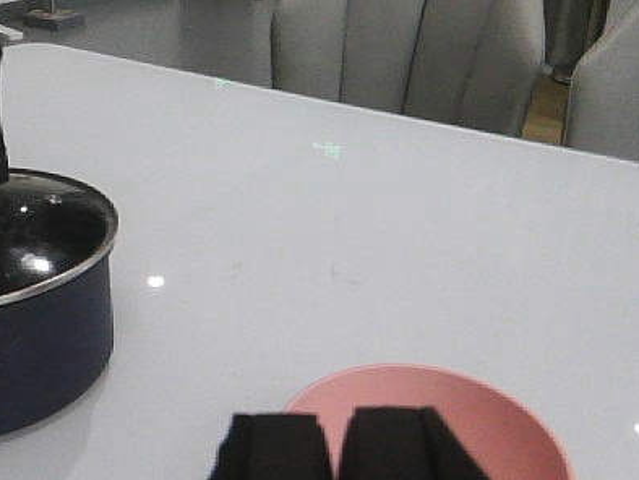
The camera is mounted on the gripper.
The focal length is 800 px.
Estimate how far from the lens point x=633, y=94 is. (Unit: millimetres) -> 1205 millimeters
Say whether point x=459, y=49 sits closer to the lens than point x=443, y=161 does. -> no
quick q: point x=411, y=438 under 200 millimeters from the cam? -> yes
In this picture, how far from the camera is point x=386, y=91? (Unit: millimetres) -> 1451 millimeters
What's the front-to-back distance from point x=597, y=435 to point x=289, y=201, relative to the camera? (Unit: millimetres) -> 263 millimeters
